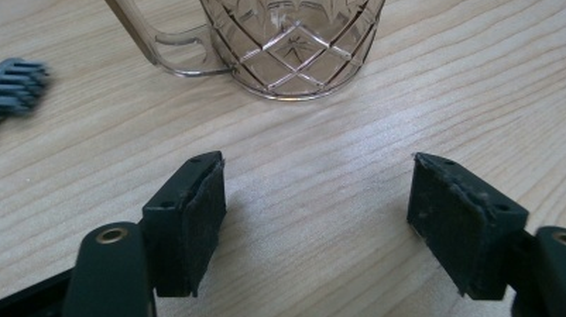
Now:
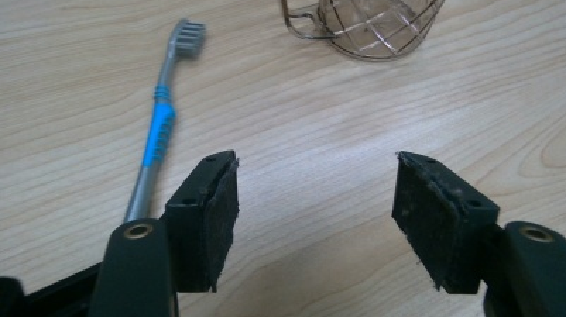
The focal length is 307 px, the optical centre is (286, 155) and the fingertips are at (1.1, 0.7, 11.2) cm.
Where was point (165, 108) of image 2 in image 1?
out of view
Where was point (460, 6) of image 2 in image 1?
[415, 10]
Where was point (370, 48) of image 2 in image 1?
[282, 83]
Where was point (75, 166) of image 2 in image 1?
out of view
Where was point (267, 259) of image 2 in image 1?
out of view
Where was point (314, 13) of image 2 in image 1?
[203, 37]
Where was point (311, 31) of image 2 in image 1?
[198, 64]
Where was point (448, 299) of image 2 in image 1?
out of view
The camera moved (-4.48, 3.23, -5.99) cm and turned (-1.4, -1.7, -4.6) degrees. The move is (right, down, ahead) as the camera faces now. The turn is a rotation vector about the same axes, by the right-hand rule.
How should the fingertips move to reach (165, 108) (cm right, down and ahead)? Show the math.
Same point in image 1: out of view, so can't triangulate
Depth by eye ≈ 15.8 cm
Right of the camera = (x - centre x) · depth / focal length = (165 - 286) · 15.8 / 307 = -6.2 cm
Down from the camera = (y - centre y) · depth / focal length = (108 - 155) · 15.8 / 307 = -2.4 cm
From the fingertips = (right, down, depth) - fingertips = (-6.2, -2.4, 15.8) - (1.1, 0.7, 11.2) = (-7.3, -3.1, 4.6) cm
Between the fingers? no
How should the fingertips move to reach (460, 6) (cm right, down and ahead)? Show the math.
Same point in image 1: (415, 10)
Lens distortion: small
Without the rotation = (415, 10) rotated by (1.4, 1.7, 4.6) degrees = (439, 10)
Disparity in x = 439 - 460 = -21 px
Pixels from centre = 439 - 286 = 153 px
Depth = (focal length · move right - pixels from centre · move ahead) / disparity = (307 · (-4.48) - 153 · (-5.99)) / (-21) = (-1375.36 - (-916.47)) / (-21) = -458.89 / (-21) = 21.9 cm
Right of the camera ≈ 12.6 cm
Down from the camera ≈ -10.8 cm
From the fingertips = (right, down, depth) - fingertips = (12.6, -10.8, 21.9) - (1.1, 0.7, 11.2) = (11.5, -11.5, 10.7) cm
Between the fingers? no
